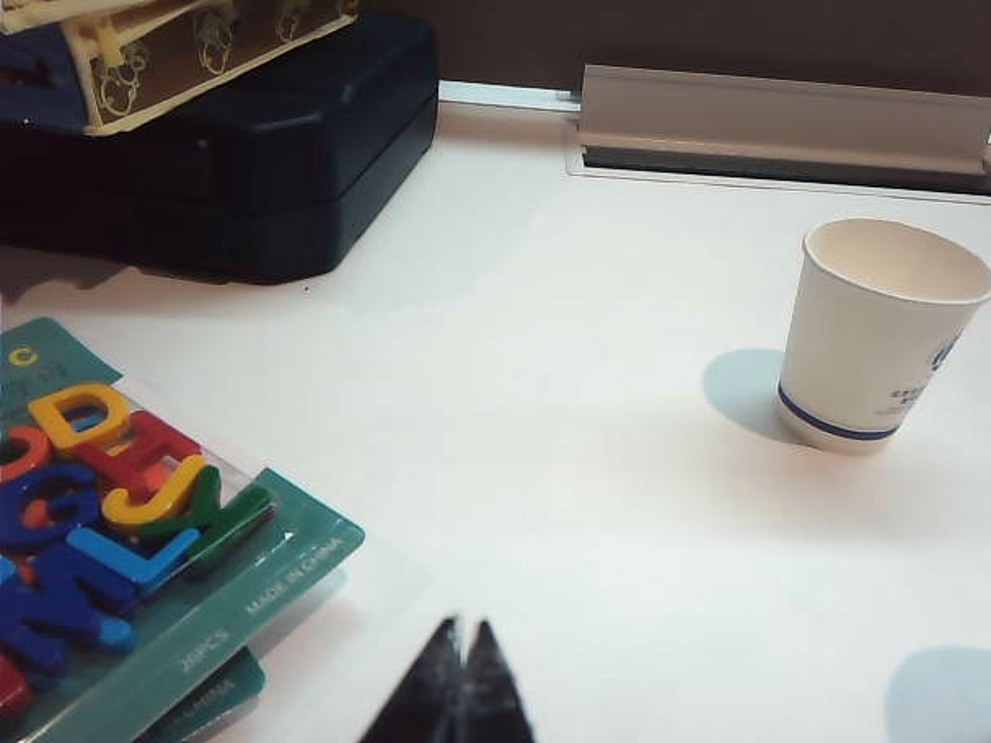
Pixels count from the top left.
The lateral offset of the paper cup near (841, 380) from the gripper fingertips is 0.133m to the right.
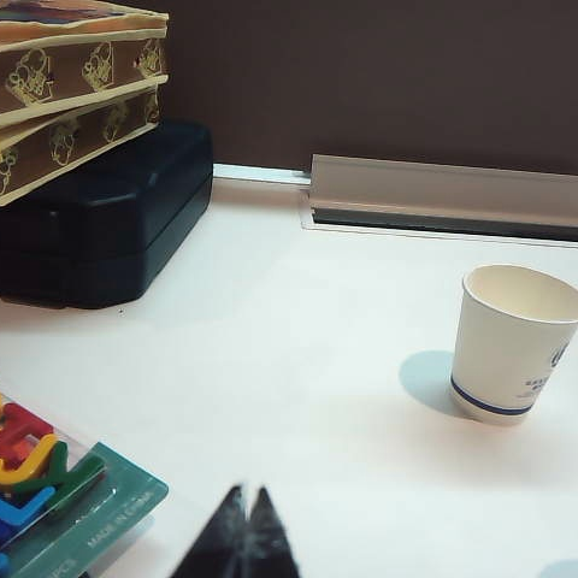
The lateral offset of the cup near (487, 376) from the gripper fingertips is 0.121m to the right.
